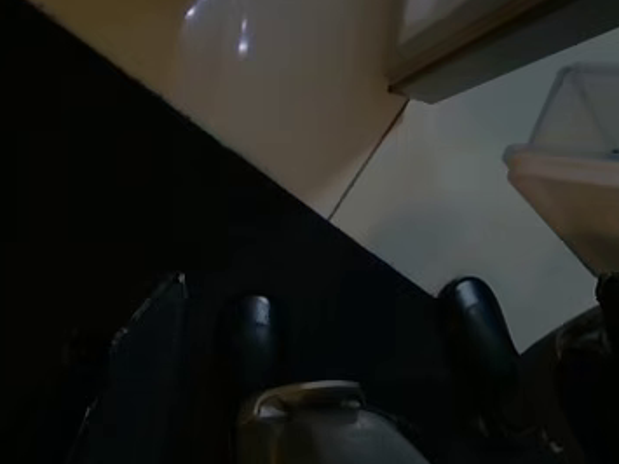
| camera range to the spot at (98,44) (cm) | 67 |
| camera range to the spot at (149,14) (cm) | 68 |
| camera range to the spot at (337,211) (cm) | 71 |
